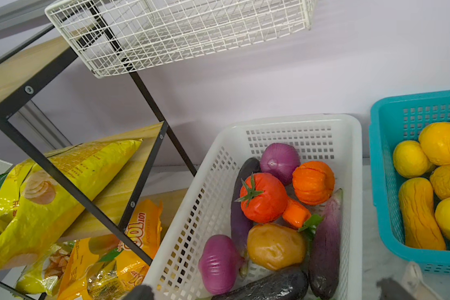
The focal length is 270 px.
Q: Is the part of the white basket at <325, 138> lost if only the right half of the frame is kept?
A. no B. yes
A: A.
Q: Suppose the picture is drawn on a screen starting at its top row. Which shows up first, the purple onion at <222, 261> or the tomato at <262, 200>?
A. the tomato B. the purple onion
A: A.
